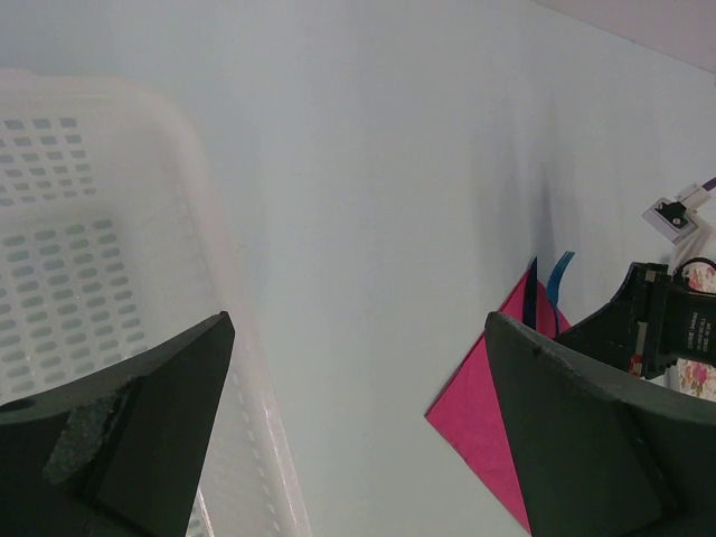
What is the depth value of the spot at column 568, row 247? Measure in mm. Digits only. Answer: 499
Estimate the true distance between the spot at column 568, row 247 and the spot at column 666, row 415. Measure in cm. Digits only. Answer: 47.8
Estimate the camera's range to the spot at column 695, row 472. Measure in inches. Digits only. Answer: 2.3
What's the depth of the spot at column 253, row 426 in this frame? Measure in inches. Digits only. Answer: 8.8
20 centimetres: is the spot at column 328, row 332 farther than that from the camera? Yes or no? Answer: yes
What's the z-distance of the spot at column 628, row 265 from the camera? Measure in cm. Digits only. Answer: 55.1
